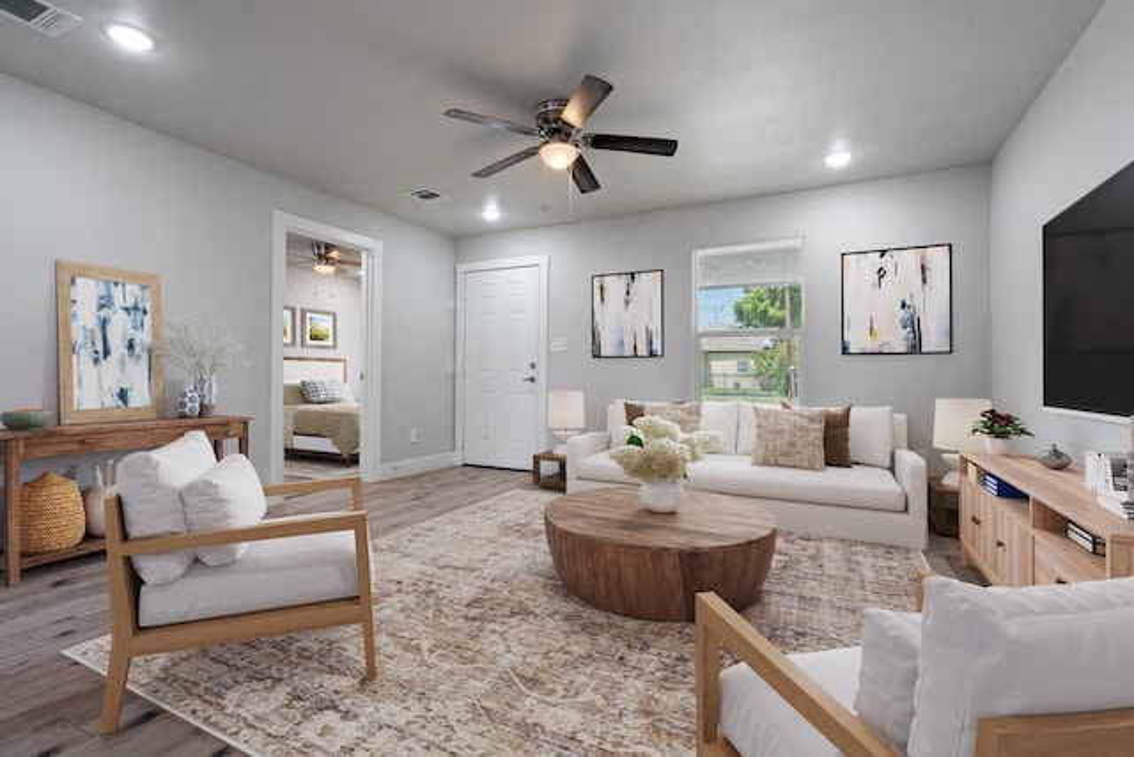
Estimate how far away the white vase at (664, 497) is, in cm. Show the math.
Opposite edges: (639, 496), (684, 496)
True size ≈ 21.8 cm
Size in pixels = 684 - 639 = 45 px
Focal length ≈ 530 px
Distance = focal length * true size / size in pixels = 530 * 21.8 / 45 = 256.8 cm
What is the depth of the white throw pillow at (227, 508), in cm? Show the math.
Opposite edges: (224, 456), (224, 565)
True size ≈ 34.5 cm
Size in pixels = 565 - 456 = 109 px
Distance = focal length * true size / size in pixels = 530 * 34.5 / 109 = 167.8 cm
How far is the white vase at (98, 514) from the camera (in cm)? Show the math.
Opposite edges: (105, 485), (92, 536)
True size ≈ 29.4 cm
Size in pixels = sqrt((105 - 92)^2 + (536 - 485)^2) = 53 px
Distance = focal length * true size / size in pixels = 530 * 29.4 / 53 = 294.0 cm
